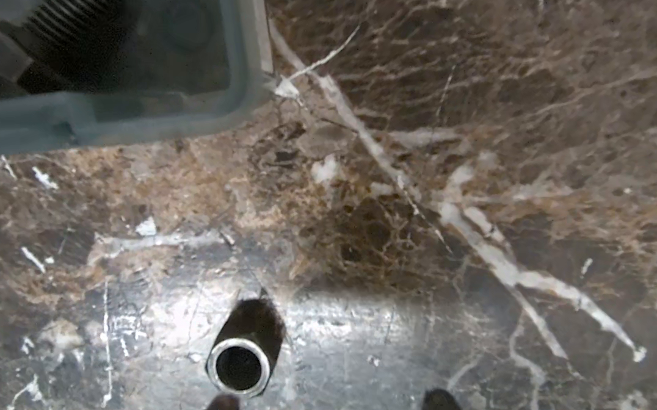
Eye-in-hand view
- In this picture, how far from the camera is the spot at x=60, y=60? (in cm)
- ~11.2cm
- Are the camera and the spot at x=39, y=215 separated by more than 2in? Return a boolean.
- True
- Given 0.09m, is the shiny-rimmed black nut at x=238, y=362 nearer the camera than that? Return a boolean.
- False
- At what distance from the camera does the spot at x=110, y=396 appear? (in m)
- ~0.152m
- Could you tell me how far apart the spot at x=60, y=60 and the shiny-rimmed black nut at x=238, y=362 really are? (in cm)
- ~9.9cm
